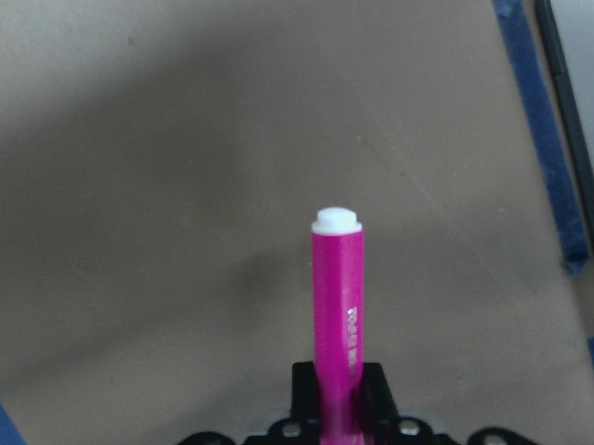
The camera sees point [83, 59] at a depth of 16.4 cm.
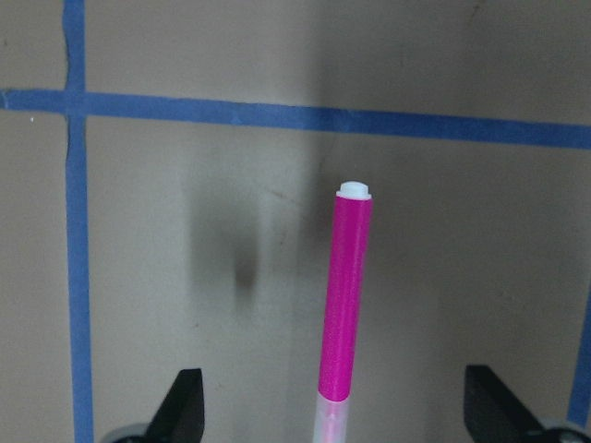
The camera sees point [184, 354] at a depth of 19.5 cm.
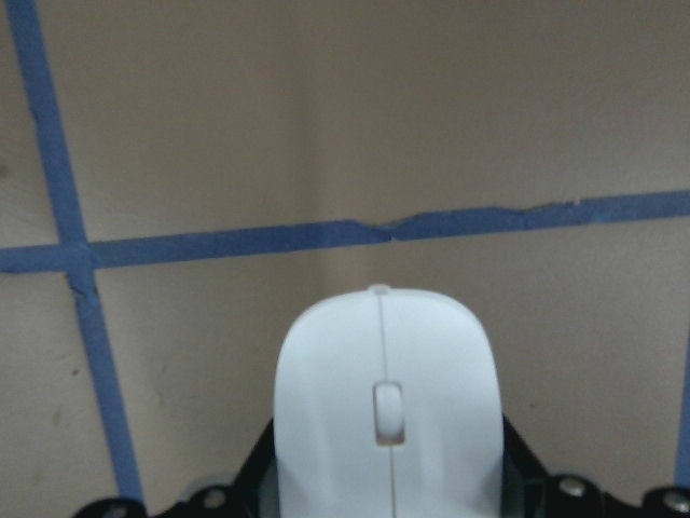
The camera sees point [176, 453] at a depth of 20.7 cm.
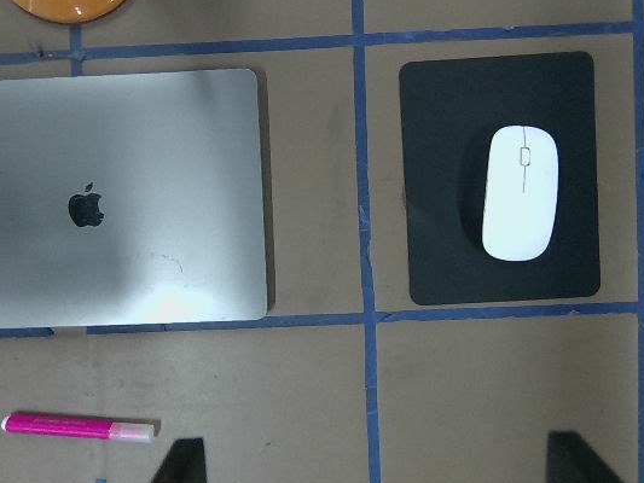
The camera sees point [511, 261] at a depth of 48.4 cm.
